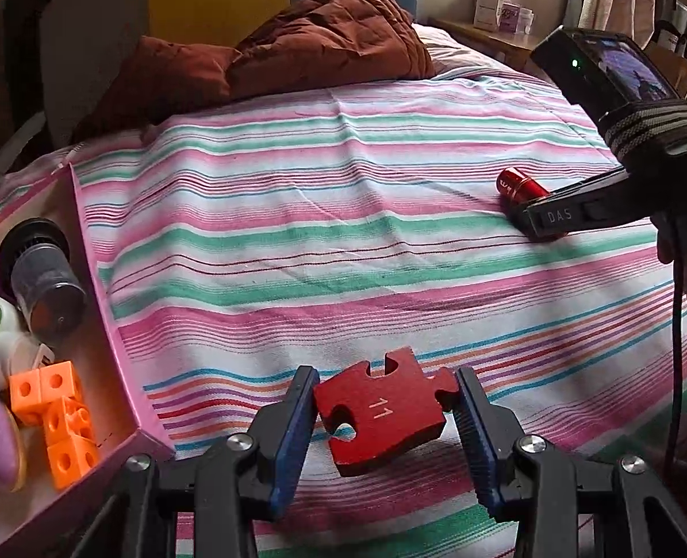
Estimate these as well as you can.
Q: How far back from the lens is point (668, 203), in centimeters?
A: About 9.5 centimeters
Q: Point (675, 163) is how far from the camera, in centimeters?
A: About 8.5 centimeters
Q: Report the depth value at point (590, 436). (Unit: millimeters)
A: About 119 millimeters
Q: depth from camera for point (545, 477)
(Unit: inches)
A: About 2.3 inches
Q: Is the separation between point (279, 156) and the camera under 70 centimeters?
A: Yes
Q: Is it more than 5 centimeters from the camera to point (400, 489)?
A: Yes
